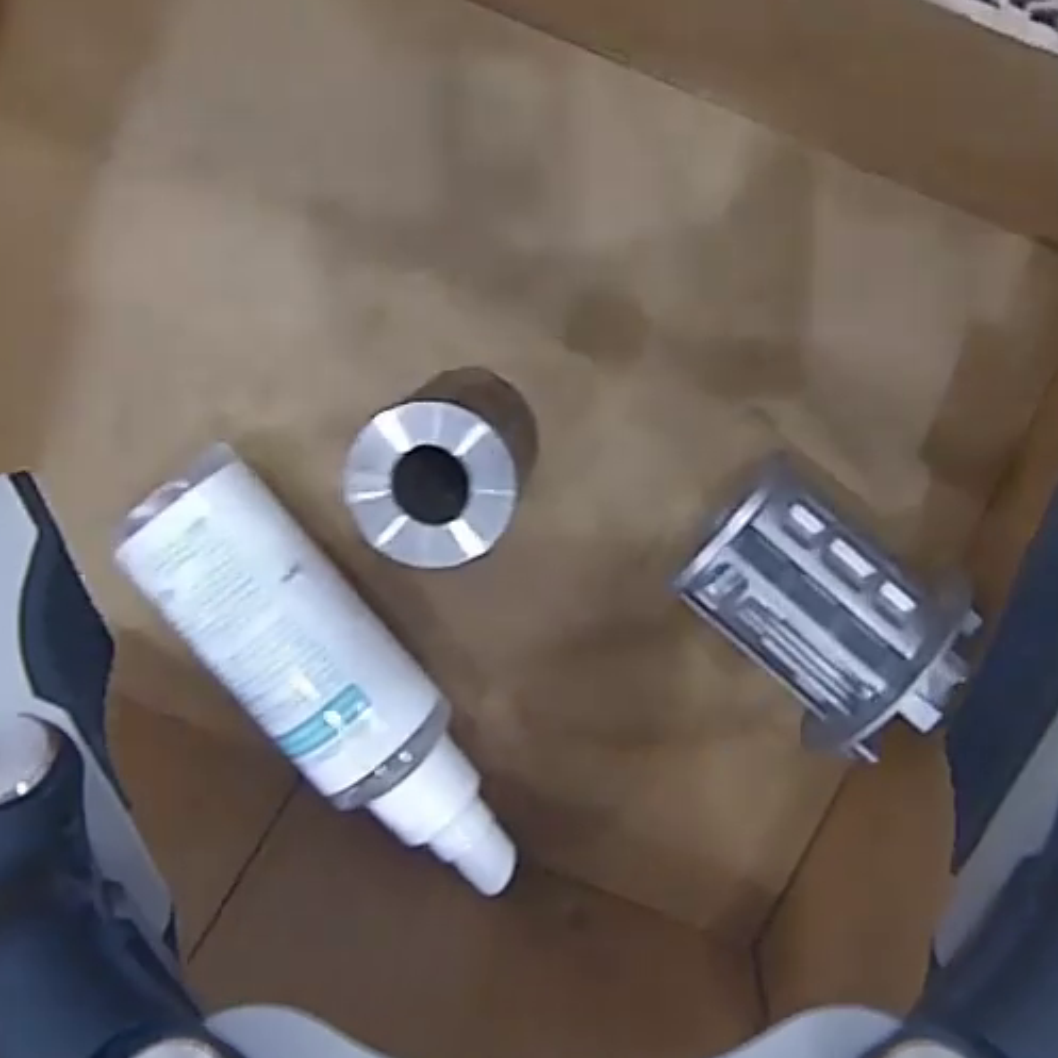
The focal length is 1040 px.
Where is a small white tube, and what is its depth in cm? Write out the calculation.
Position in the image: (228, 569)
Edges: (159, 488), (504, 888)
Size in the image = √((504 − 159)² + (888 − 488)²) = 528 px
Real size ≈ 13.8 cm
Depth = focal length × real size ÷ size in the image = 1040 × 13.8 ÷ 528 = 27.2 cm
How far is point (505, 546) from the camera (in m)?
0.288
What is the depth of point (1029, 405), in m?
0.274
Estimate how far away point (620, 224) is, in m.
0.271
